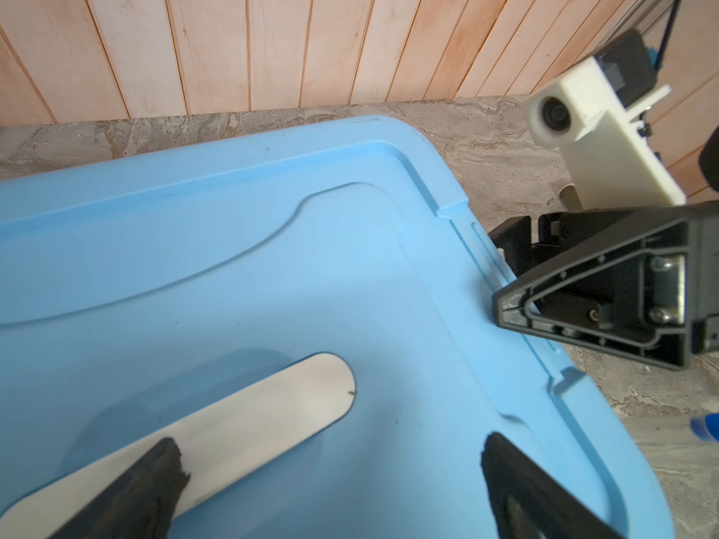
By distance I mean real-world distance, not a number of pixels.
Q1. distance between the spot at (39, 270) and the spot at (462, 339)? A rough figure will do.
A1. Approx. 7in

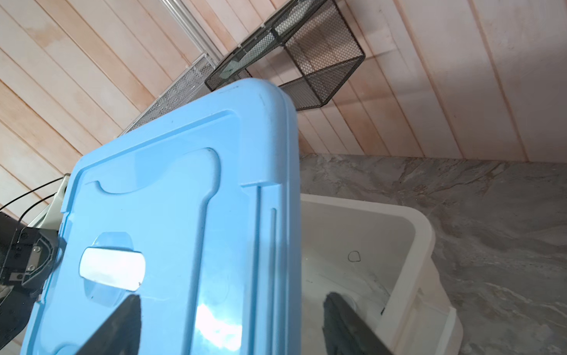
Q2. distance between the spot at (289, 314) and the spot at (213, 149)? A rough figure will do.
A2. Approx. 4in

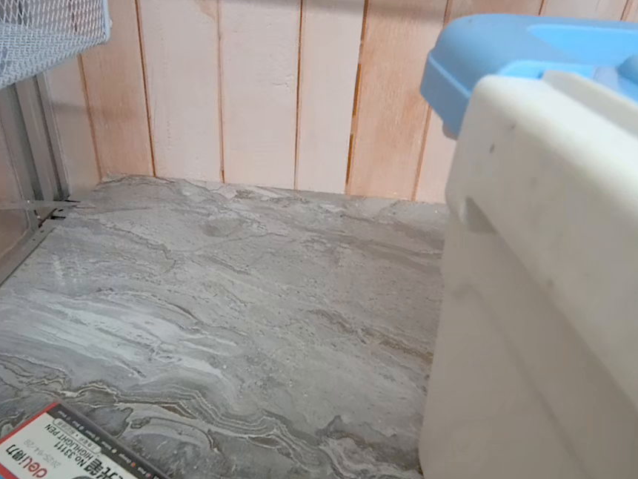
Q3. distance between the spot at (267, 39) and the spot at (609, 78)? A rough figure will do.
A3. Approx. 14in

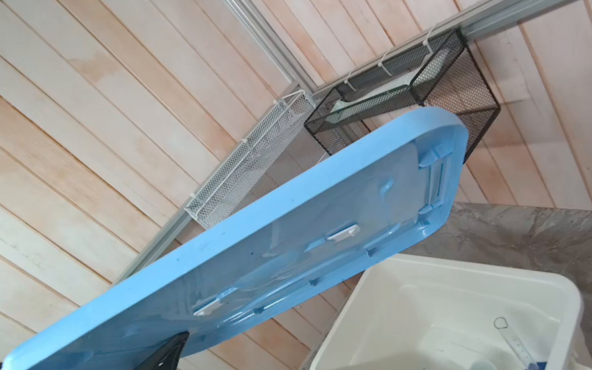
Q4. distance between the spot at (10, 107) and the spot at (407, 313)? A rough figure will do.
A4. Approx. 31in

